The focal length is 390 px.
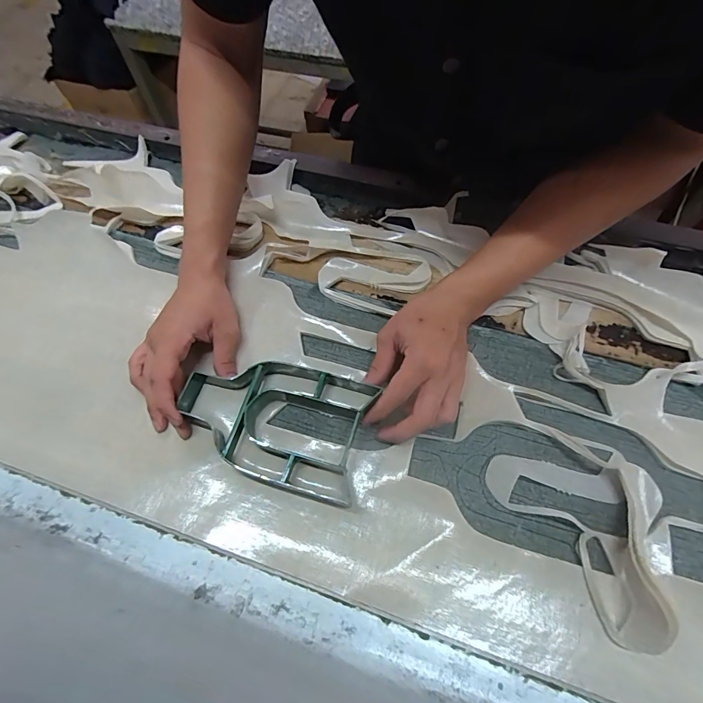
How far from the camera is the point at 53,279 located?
46.2 cm

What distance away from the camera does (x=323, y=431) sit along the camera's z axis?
38.1 centimetres

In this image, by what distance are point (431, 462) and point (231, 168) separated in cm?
36.6

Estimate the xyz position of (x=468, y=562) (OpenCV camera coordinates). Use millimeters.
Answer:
(95, 171, 319)

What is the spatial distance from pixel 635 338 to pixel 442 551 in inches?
12.03

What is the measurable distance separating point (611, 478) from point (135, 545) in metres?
0.382

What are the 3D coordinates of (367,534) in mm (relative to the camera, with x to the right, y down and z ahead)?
(13, 155, 333)

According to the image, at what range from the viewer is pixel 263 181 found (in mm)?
498

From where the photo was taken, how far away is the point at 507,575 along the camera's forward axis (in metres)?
0.315

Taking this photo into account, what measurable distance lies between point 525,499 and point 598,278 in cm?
26.8

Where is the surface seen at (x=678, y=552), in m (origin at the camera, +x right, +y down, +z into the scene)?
(0.270, 0.166, 0.325)

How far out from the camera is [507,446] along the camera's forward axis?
0.368 m

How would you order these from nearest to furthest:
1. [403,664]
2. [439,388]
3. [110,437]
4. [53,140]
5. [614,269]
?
[403,664]
[439,388]
[110,437]
[614,269]
[53,140]

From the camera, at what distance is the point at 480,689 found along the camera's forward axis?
20.9 centimetres

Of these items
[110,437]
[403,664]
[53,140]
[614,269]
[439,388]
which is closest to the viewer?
[403,664]

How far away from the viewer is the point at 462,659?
0.216 meters

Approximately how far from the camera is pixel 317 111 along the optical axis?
82.91 inches

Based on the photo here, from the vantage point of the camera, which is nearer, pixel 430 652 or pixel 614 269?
pixel 430 652

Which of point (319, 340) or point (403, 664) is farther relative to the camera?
point (319, 340)

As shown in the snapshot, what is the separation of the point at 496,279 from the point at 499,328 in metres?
0.070

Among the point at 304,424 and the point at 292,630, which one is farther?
the point at 304,424

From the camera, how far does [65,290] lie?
17.96 inches

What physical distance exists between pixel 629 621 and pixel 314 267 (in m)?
0.431
